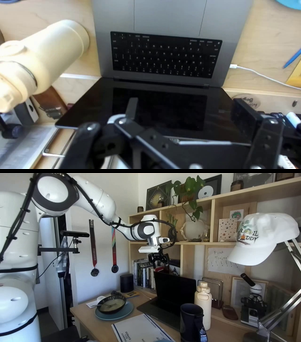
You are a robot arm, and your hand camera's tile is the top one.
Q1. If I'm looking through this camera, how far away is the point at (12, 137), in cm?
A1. 53.7

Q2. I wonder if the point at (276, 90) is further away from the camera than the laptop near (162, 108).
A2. yep

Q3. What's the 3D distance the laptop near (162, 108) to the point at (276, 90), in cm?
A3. 37.3

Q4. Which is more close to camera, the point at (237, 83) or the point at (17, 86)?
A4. point at (17, 86)

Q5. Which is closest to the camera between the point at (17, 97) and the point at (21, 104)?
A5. point at (17, 97)

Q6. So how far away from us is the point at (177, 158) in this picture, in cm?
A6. 7.4

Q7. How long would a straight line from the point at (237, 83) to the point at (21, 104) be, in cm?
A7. 64.8

